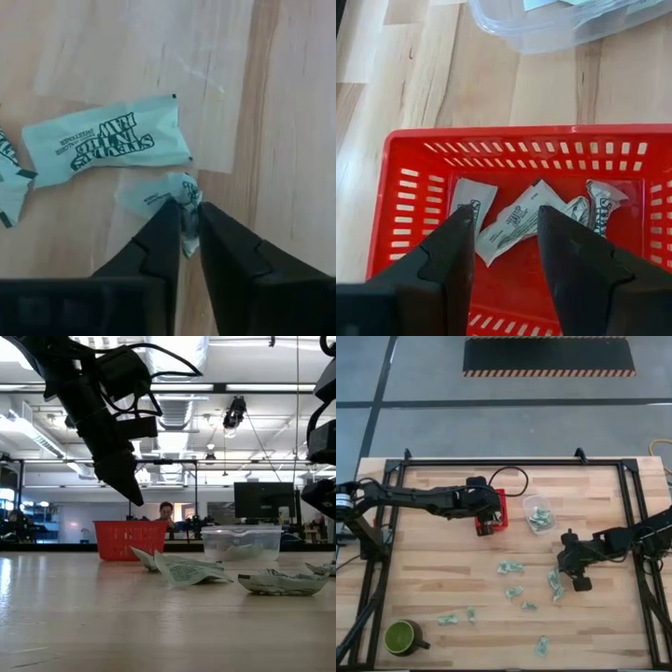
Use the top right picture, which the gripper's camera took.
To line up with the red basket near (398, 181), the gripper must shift left.
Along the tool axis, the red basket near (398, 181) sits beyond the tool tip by 6.9 cm.
